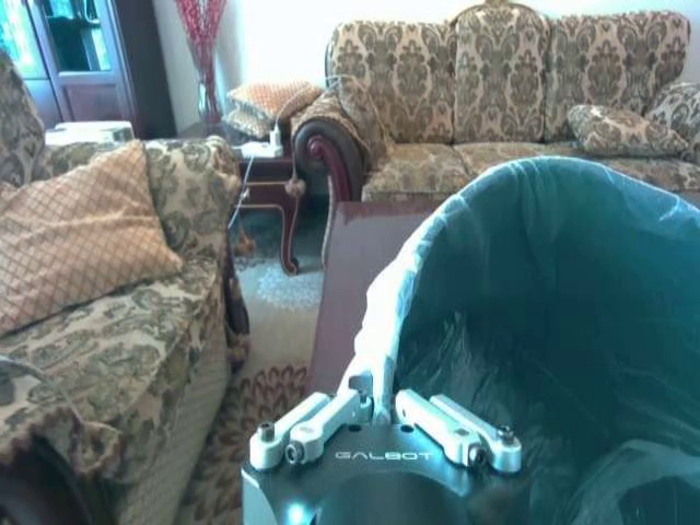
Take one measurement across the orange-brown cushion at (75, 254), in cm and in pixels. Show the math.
Real size: about 36.2 cm
Edge pixels: (50, 180), (91, 299)
Size in the image = sqrt((91 - 50)^2 + (299 - 180)^2) = 126 px
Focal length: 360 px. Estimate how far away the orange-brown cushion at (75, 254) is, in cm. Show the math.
Distance = focal length * real size / size in the image = 360 * 36.2 / 126 = 103.4 cm
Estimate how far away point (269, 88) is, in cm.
201.5
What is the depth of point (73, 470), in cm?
58.5
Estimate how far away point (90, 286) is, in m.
0.925
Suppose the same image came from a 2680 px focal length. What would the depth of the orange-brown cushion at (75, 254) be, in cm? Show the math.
Distance = focal length * real size / size in the image = 2680 * 36.2 / 126 = 770.0 cm
